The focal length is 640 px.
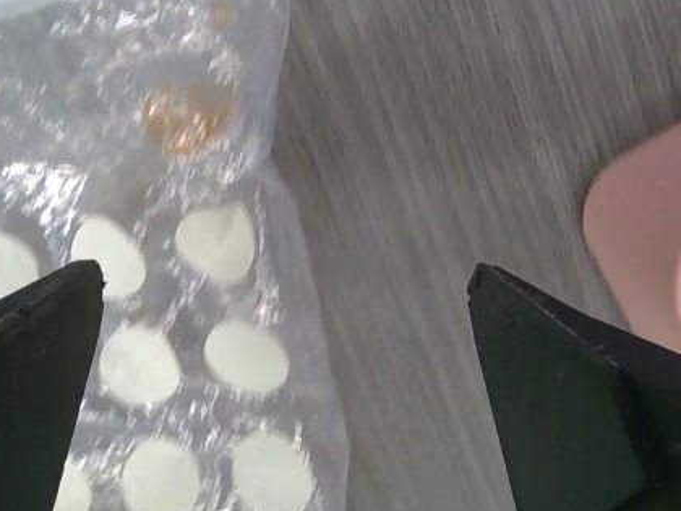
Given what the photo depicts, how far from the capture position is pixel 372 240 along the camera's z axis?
0.786 feet

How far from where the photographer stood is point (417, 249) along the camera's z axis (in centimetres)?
24.1

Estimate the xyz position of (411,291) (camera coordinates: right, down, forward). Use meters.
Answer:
(0.026, 0.013, 0.246)

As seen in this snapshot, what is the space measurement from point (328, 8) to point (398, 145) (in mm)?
54

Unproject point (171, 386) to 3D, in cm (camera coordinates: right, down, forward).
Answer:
(-5.9, 4.5, 22.0)

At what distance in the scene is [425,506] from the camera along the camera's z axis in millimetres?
273

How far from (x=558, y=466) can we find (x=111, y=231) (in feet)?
0.50

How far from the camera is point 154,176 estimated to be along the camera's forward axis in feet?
0.66

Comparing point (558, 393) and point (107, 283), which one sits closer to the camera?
point (558, 393)

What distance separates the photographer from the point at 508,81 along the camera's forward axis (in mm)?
225

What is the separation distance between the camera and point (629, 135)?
0.763 feet

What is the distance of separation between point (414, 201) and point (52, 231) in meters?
0.13

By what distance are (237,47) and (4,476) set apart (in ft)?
0.48

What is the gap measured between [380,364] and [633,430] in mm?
173

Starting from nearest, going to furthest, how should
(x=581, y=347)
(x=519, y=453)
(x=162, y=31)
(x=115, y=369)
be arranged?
(x=581, y=347) → (x=519, y=453) → (x=162, y=31) → (x=115, y=369)

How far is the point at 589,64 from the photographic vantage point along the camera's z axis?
224 mm

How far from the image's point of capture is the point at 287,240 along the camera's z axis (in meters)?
0.23

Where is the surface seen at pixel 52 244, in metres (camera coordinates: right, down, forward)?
(-0.095, -0.004, 0.204)

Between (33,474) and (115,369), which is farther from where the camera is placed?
(115,369)

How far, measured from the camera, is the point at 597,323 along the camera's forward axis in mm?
110

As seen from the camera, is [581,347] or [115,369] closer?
[581,347]

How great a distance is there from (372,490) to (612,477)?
194 millimetres

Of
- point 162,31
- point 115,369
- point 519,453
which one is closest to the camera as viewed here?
point 519,453
